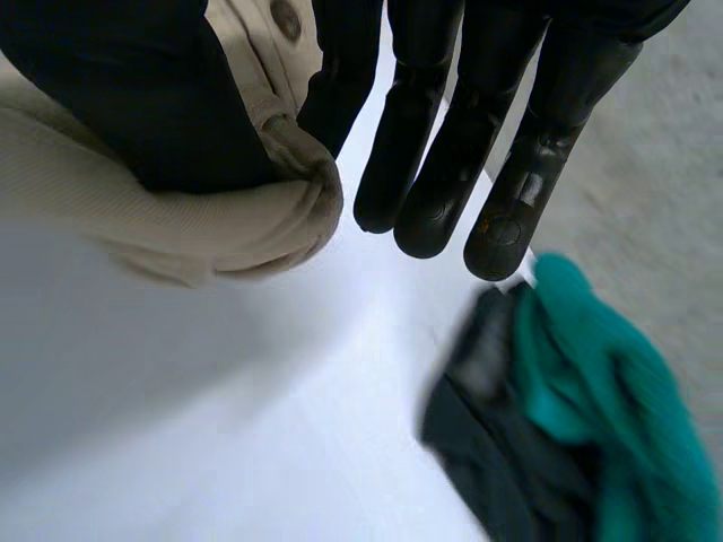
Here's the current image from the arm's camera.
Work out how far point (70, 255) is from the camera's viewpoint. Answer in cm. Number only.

18.5

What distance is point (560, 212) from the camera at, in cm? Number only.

65.3

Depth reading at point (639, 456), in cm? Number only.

25.1

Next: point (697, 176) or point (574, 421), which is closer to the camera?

point (574, 421)

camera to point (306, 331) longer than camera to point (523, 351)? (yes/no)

No.

